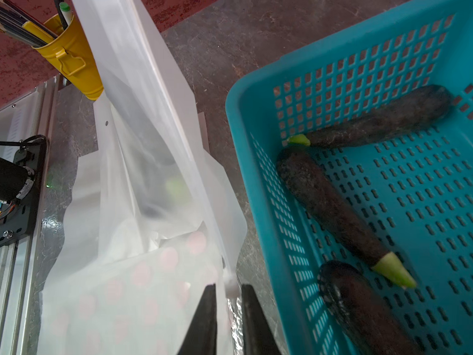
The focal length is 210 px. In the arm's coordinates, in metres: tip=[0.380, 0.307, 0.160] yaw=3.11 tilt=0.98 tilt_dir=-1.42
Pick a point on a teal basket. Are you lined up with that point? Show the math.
Teal basket: pixel (428, 185)
Where the gripper would land, going straight down: (263, 299)
Gap right in the image ≈ 0.176 m
Gap up in the image ≈ 0.099 m
Image right, in the arm's axes = (cos(yaw), sin(yaw)) = (cos(3.11), sin(3.11)) = (-1.000, 0.032)
Image up, in the arm's axes = (-sin(yaw), cos(yaw)) = (-0.032, -1.000)
Move = gap right · image right + gap up · image up = 0.176 · (-1.000, 0.032) + 0.099 · (-0.032, -1.000) = (-0.179, -0.093) m
Goal = tip + move = (0.380, 0.307) + (-0.179, -0.093) = (0.201, 0.214) m
Distance to move = √((-0.179)² + (-0.093)²) = 0.202 m
Lined up (within 0.02 m)? 0.202 ≥ 0.02, so no
